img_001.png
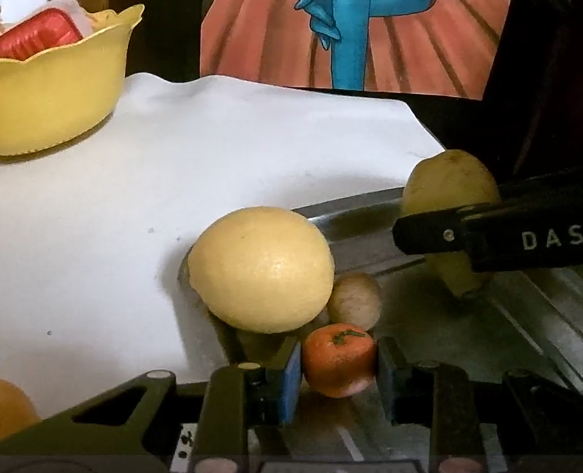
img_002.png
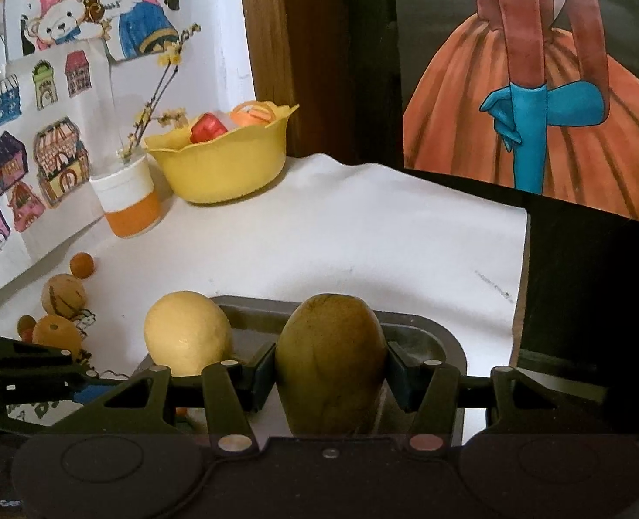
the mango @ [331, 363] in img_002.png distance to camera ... 0.11 m
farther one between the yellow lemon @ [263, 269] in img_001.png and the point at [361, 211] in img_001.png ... The point at [361, 211] in img_001.png
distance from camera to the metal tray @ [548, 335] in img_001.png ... 0.19 m
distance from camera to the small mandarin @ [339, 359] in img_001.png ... 0.14 m
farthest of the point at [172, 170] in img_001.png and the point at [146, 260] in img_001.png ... The point at [172, 170] in img_001.png
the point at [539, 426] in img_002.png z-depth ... 0.05 m
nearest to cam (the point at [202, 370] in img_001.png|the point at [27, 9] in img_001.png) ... The point at [202, 370] in img_001.png
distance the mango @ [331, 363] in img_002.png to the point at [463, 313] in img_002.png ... 0.15 m
